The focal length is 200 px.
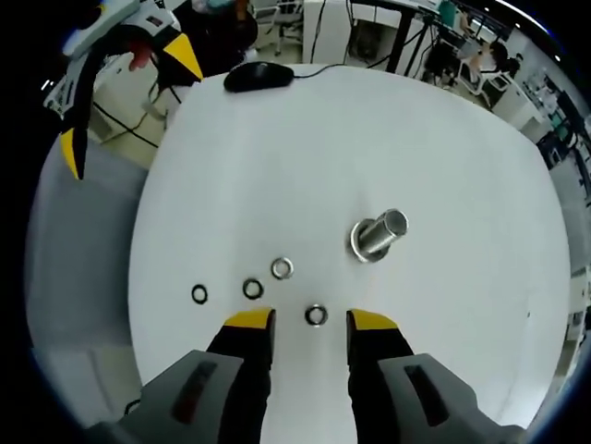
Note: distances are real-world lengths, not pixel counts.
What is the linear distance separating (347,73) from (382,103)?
3.69 inches

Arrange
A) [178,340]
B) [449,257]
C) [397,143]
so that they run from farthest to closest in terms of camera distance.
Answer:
1. [397,143]
2. [449,257]
3. [178,340]

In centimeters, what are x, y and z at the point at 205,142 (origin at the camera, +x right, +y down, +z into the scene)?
(-12.1, -10.3, 20.6)

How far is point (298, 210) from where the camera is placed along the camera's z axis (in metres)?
0.177

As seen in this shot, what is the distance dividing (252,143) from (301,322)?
0.618ft

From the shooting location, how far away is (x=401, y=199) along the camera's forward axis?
18.1cm

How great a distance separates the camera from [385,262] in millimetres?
162

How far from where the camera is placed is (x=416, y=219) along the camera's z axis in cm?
17.4

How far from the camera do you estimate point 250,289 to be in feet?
0.510

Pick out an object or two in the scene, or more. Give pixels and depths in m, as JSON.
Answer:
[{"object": "large bolt", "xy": [378, 234], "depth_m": 0.116}, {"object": "black mouse", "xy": [259, 77], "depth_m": 0.219}]

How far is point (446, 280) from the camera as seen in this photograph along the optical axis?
15.4 centimetres

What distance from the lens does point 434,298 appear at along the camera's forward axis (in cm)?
14.9

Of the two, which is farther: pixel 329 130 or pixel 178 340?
pixel 329 130

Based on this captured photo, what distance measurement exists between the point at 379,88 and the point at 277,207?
0.861 feet

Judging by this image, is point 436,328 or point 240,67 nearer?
point 436,328

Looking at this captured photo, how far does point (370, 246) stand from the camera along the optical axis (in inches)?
5.35

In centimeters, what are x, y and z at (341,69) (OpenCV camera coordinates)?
(6.7, -27.5, 25.9)
